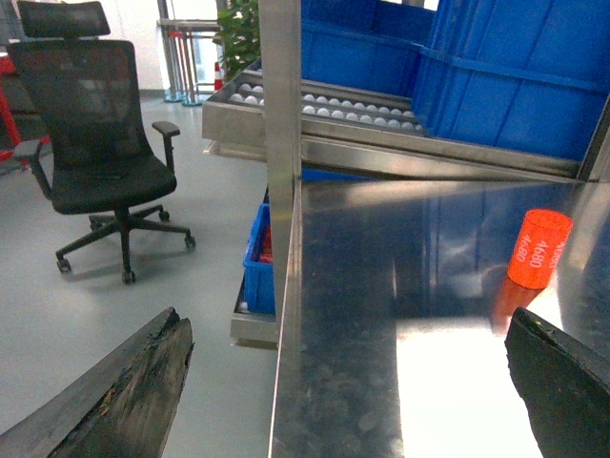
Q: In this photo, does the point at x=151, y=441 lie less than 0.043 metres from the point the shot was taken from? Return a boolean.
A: false
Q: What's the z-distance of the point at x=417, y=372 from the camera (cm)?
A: Estimated at 34.2 centimetres.
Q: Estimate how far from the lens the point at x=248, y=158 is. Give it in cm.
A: About 78.7 centimetres.
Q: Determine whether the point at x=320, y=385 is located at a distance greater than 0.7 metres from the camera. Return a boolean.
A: false
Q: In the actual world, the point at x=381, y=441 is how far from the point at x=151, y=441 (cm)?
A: About 23.9 centimetres, straight-line.
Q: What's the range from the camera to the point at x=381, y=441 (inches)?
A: That's 11.1 inches.
